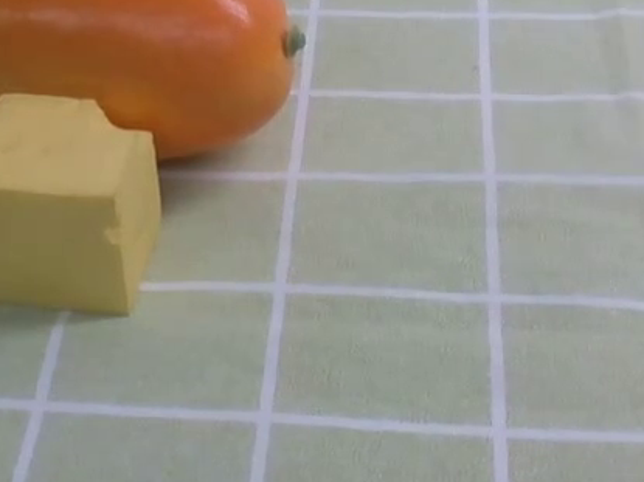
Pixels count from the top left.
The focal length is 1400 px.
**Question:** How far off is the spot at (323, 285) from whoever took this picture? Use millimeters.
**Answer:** 315

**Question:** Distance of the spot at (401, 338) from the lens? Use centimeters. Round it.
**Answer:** 30

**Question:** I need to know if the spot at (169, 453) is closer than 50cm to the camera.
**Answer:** yes

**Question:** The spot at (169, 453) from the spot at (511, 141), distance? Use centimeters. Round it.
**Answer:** 13

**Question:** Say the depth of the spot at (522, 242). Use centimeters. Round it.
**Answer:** 32

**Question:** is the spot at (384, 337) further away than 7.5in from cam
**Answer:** yes

